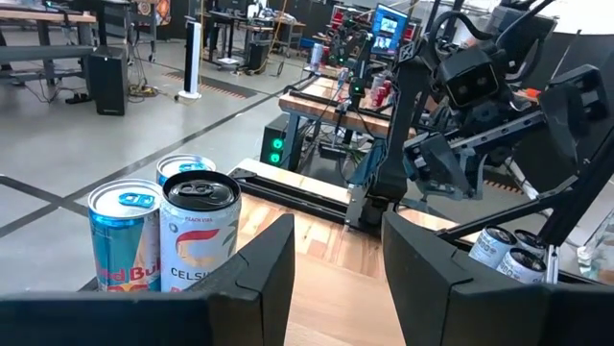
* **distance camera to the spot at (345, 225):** 0.75 m
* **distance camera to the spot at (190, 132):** 3.26 m
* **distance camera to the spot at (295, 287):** 0.36 m
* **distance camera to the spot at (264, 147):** 2.36 m
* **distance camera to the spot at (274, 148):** 2.31 m
